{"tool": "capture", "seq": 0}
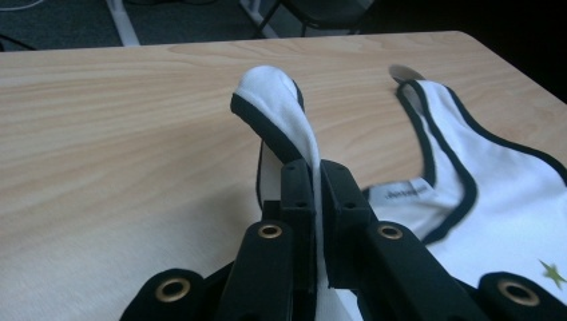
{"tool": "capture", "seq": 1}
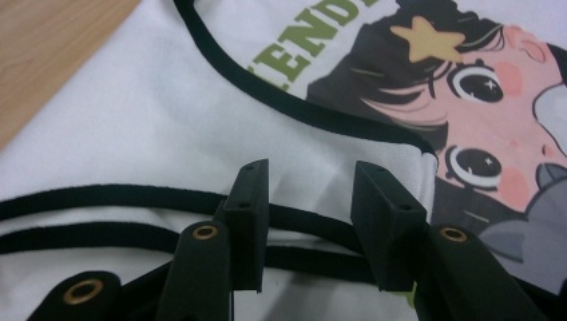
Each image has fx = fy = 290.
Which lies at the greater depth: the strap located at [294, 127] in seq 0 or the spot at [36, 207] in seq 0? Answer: spot at [36, 207] in seq 0
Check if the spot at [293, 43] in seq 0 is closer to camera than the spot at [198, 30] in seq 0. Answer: yep
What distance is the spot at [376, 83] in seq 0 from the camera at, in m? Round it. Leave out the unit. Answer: 0.29
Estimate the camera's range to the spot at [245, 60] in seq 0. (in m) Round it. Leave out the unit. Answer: 0.25
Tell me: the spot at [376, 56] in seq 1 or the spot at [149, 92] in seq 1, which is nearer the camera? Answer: spot at [149, 92] in seq 1
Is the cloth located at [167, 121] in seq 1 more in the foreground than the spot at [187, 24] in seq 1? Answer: yep
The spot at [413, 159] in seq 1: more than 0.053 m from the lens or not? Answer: yep
